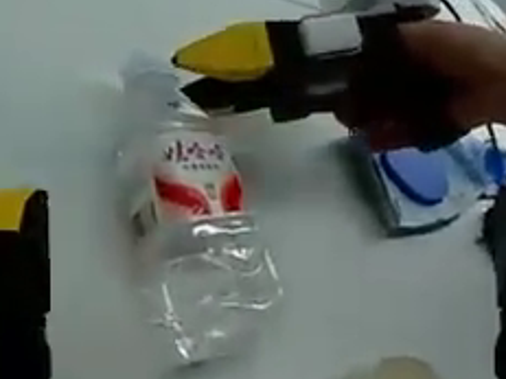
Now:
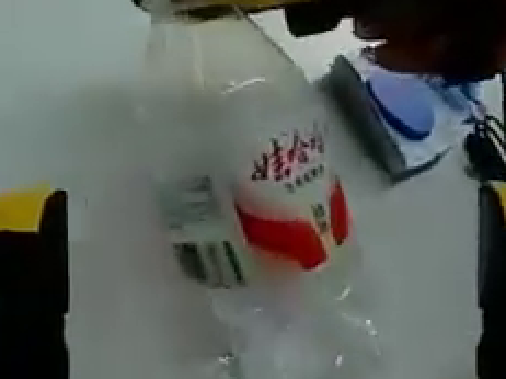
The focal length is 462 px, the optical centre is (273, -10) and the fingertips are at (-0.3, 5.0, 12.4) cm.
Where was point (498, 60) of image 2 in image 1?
[463, 128]
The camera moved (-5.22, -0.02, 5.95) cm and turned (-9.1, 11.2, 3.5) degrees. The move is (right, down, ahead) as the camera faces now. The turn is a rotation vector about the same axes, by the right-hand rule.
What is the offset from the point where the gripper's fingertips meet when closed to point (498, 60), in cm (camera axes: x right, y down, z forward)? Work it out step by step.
Match in image 1: (463, 128)
Lens distortion: large, but it has little effect on this depth
Corrected for the turn = (463, 128) rotated by (9.1, -11.2, -3.5) degrees = (365, 37)
Shift in x = 365 - 498 = -133 px
Pixels from centre = 365 - 273 = 92 px
Depth = (focal length · move right - pixels from centre · move ahead) / shift = (462 · (-5.22) - 92 · 5.95) / (-133) = (-2411.64 - 547.4) / (-133) = -2959.04 / (-133) = 22.2 cm
Right of the camera ≈ 11.8 cm
Down from the camera ≈ 3.7 cm
Offset = (right, down, depth) - fingertips = (11.8, 3.7, 22.2) - (-0.3, 5.0, 12.4) = (12.1, -1.3, 9.8) cm
Between the fingers? no
